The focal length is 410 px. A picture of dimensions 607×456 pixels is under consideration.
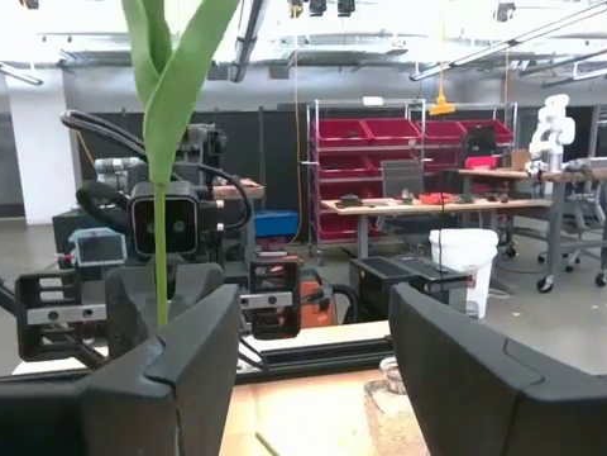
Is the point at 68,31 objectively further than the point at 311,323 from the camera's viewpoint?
Yes

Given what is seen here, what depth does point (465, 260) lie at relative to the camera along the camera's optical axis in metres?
2.717

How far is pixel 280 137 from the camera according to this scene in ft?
14.555

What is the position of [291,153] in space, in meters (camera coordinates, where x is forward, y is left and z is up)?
(4.444, 0.139, 0.803)

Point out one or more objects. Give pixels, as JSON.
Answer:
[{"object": "leafy stalk", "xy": [166, 165]}]

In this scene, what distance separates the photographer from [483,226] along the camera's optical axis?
366.2 cm

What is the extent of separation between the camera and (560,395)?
5.6cm

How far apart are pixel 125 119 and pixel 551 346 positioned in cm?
442.8

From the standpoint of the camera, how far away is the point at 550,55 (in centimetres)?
494.8

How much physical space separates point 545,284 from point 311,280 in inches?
91.01

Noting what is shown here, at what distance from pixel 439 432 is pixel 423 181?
3.925 meters

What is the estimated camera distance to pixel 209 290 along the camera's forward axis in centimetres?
24.9

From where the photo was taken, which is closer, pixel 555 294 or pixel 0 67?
pixel 555 294

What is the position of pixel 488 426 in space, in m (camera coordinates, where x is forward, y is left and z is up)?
(0.066, -0.029, -0.032)

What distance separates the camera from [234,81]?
475.4cm

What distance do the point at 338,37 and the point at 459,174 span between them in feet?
6.943

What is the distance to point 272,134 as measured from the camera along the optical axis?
443.4cm

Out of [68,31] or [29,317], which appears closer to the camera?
[29,317]
